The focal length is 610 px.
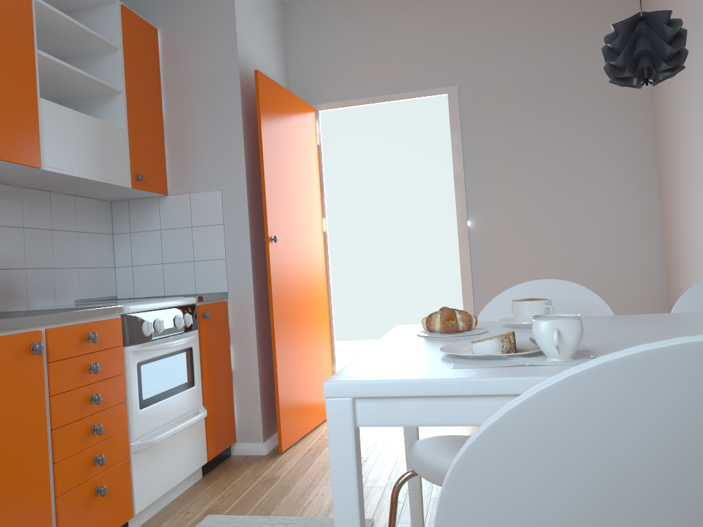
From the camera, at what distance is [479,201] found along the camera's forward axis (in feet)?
12.6

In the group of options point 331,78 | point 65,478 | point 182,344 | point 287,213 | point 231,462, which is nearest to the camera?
point 65,478

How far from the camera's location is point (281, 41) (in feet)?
13.2

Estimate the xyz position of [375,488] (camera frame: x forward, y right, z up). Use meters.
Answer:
(2.60, 0.18, -0.99)

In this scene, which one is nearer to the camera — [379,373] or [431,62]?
[379,373]

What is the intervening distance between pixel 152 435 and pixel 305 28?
2874 mm

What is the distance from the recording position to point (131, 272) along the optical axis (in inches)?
133

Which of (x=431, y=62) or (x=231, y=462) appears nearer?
(x=231, y=462)

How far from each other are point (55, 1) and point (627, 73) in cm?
270

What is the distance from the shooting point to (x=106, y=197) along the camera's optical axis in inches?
129

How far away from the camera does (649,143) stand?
3.62 meters

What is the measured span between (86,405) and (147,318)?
0.47 metres

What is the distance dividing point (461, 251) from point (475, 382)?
10.0 ft

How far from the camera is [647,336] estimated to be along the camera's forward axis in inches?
45.6

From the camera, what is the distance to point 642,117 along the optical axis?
3624mm

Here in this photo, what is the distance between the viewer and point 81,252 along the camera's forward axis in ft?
10.3

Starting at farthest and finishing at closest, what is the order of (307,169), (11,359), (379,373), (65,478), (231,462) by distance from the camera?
(307,169) > (231,462) > (65,478) > (11,359) > (379,373)

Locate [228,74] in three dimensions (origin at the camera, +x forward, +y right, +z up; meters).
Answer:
(3.26, -0.56, 0.98)

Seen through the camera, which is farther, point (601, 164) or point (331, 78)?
point (331, 78)

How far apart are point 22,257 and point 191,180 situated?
0.95 meters

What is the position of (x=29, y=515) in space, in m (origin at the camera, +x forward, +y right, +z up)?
(1.77, -0.88, -0.75)

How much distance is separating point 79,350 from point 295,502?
108 cm

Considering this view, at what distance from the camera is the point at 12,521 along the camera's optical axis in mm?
1703
